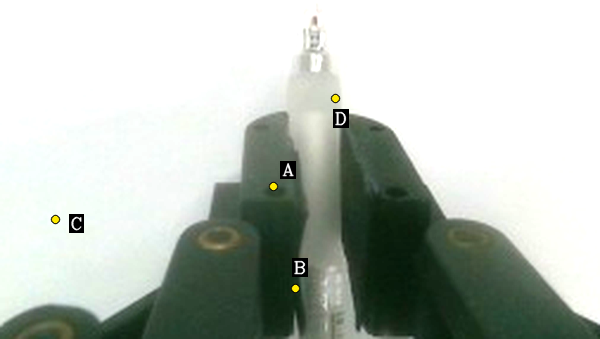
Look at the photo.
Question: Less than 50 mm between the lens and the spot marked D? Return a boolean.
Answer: false

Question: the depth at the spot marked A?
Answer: 81 mm

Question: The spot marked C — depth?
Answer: 114 mm

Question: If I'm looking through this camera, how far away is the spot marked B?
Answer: 82 mm

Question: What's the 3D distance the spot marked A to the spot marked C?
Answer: 62 mm

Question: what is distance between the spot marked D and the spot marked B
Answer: 37 mm

